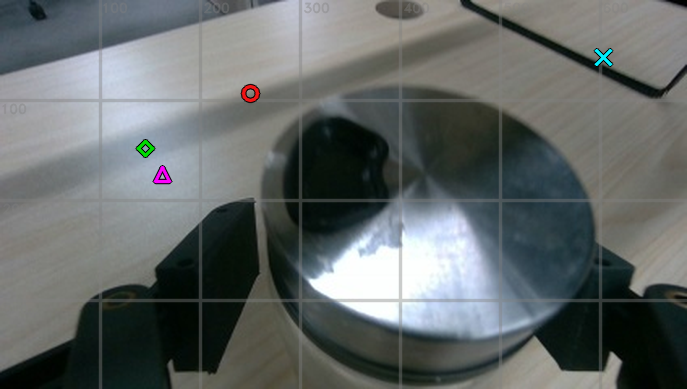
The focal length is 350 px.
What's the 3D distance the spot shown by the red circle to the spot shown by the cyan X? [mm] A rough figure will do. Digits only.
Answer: 350
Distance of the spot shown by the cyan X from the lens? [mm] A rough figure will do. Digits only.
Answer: 353
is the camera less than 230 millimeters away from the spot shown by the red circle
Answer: No.
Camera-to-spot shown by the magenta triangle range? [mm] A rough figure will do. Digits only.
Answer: 233
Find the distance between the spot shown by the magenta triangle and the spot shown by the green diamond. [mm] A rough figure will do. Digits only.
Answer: 33
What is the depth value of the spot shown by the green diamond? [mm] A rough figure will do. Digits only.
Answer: 249
